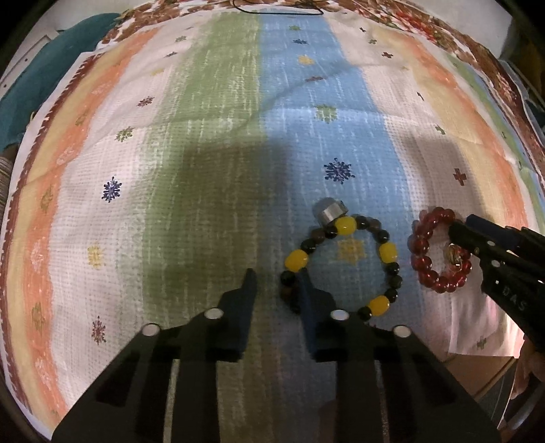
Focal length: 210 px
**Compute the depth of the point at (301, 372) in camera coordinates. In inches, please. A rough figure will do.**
4 in or so.

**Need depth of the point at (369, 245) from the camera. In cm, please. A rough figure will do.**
13 cm or so.

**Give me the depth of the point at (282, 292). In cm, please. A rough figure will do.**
Roughly 12 cm from the viewpoint.

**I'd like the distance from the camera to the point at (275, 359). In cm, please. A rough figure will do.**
10 cm or so.

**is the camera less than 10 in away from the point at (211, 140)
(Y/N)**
Y

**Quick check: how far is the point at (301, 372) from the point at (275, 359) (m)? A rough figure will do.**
Best guess: 0.02 m.

